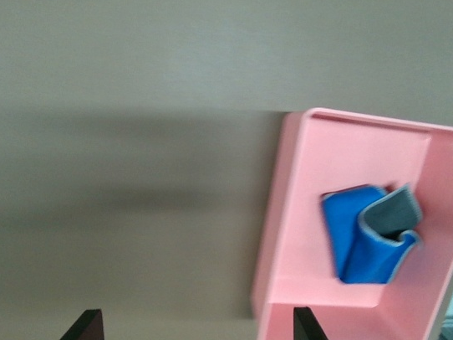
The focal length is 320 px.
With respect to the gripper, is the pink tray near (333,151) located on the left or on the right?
right
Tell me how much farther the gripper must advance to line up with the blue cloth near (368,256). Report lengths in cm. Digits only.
28.6
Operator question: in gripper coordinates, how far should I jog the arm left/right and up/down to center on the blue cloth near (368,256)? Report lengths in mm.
222 to the right, 62 down
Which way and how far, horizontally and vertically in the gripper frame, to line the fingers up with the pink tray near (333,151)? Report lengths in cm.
17.3 to the right, 8.7 up
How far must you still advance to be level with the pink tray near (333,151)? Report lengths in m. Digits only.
0.305
